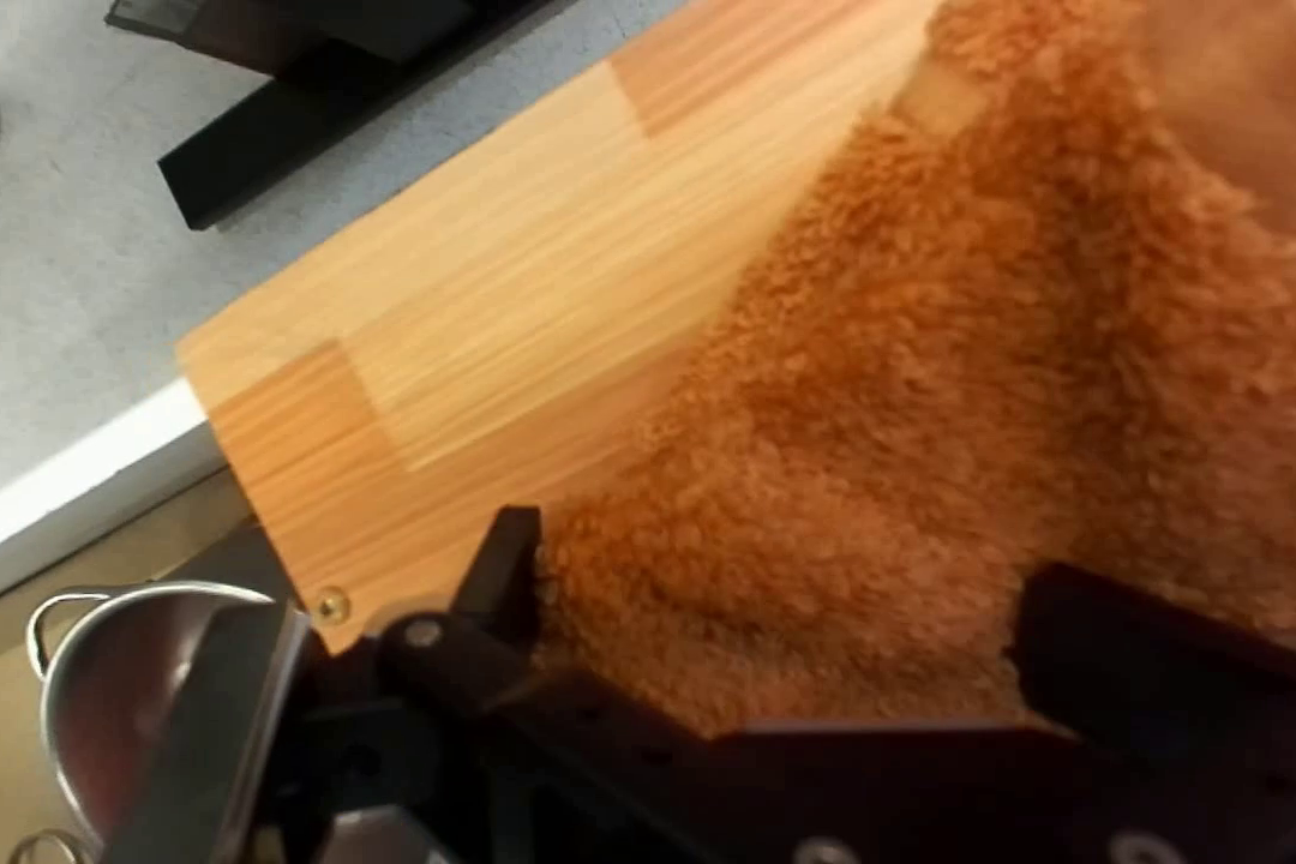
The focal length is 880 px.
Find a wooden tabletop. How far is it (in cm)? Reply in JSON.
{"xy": [499, 324], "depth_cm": 16.0}
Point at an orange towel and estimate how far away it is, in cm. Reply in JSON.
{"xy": [883, 480], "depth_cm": 13.8}
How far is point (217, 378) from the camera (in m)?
0.179
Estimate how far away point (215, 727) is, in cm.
9.2
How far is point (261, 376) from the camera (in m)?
0.176
